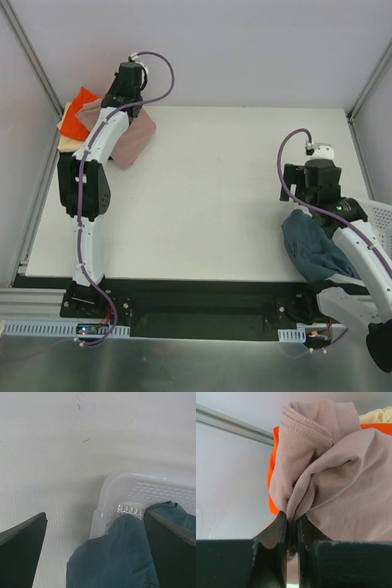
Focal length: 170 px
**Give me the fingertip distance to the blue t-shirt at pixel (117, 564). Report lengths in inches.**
5.3 inches

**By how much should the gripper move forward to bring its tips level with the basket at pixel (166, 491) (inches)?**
3.3 inches

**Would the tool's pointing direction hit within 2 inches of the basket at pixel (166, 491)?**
No

